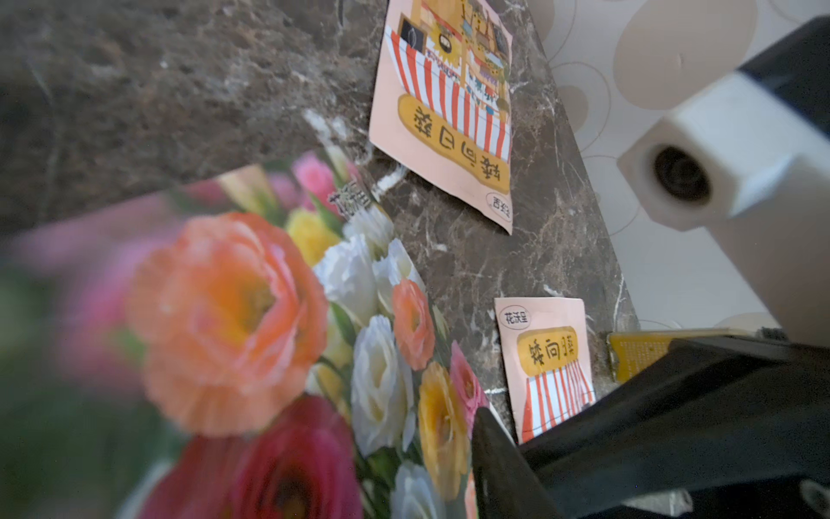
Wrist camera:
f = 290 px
Question: In this picture, the flower packet at pixel x=546, y=354 is left of the gripper or right?
Answer: right

Question: how much further forward from the fingertips to the flower packet at pixel x=546, y=354
Give it in cm.
Answer: 7.8

